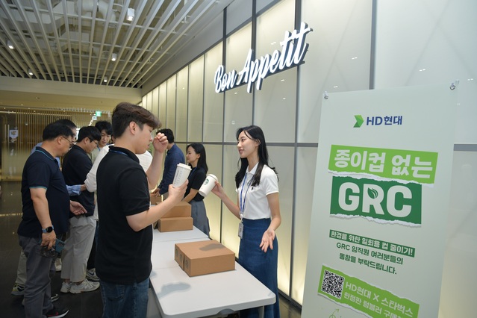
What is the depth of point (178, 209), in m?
3.260
